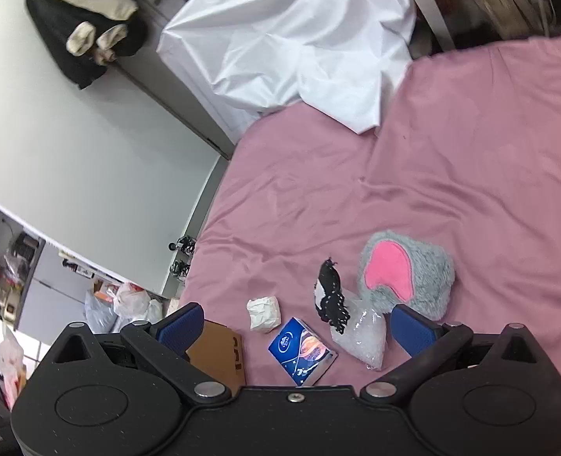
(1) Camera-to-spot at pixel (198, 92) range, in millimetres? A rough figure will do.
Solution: 766 millimeters
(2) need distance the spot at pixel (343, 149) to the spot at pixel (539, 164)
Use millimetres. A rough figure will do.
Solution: 285 millimeters
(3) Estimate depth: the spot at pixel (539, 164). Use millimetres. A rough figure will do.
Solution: 212 millimeters
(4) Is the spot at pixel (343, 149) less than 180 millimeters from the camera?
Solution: no
